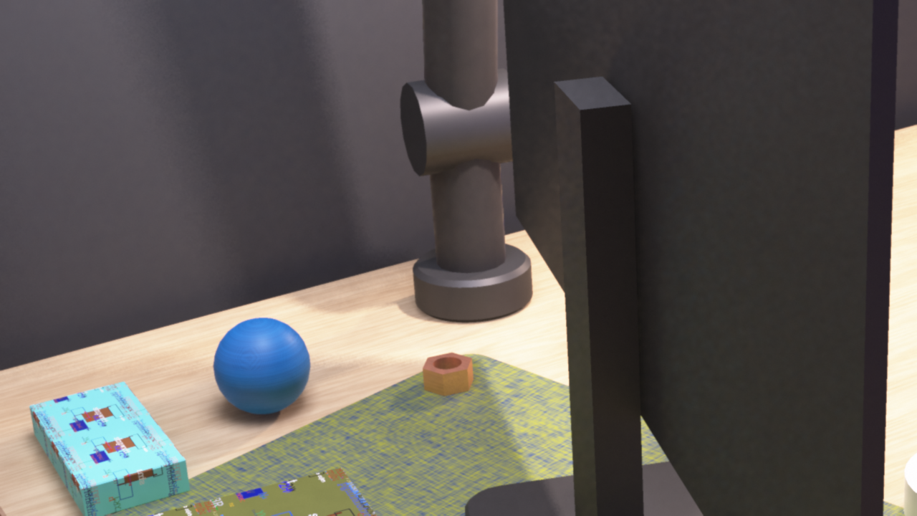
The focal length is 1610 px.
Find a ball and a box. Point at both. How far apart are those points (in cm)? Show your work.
Ball: pixel (261, 365), depth ≈ 107.9 cm
Box: pixel (109, 450), depth ≈ 103.0 cm
Offset across the image ≈ 10.5 cm
Depth offset = 107.9 − 103.0 = 4.9 cm
Distance = √(offset across the image² + depth offset²) = √(10.5² + 4.9²) = 11.6 cm
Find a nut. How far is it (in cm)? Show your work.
Pixel: (448, 374)
Opposite edges: (423, 376), (472, 372)
Size in the image = √((472 − 423)² + (376 − 372)²) = 49 px
Actual size ≈ 3.4 cm
Distance from the camera = focal length × actual size / size in the image = 1610 × 3.4 / 49 = 111.7 cm
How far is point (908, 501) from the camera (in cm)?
92.3
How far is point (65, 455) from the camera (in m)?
1.028
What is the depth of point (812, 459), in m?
0.576
